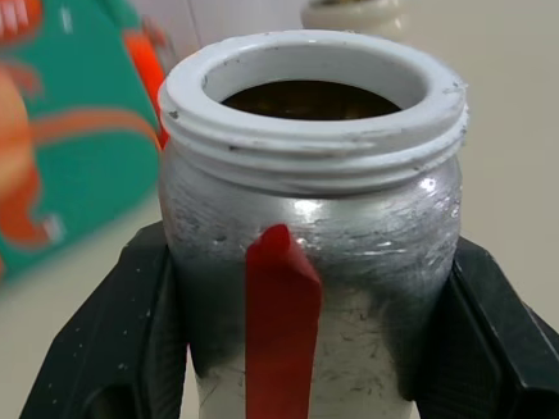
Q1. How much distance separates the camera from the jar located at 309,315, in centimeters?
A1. 6.3 cm.

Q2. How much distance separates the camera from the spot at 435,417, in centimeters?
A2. 7.8 cm.

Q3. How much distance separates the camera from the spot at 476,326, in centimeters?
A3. 6.5 cm.

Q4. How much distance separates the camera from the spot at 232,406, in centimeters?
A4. 7.6 cm.

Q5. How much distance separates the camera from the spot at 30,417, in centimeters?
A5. 5.7 cm.

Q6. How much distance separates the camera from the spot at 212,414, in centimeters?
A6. 8.2 cm.

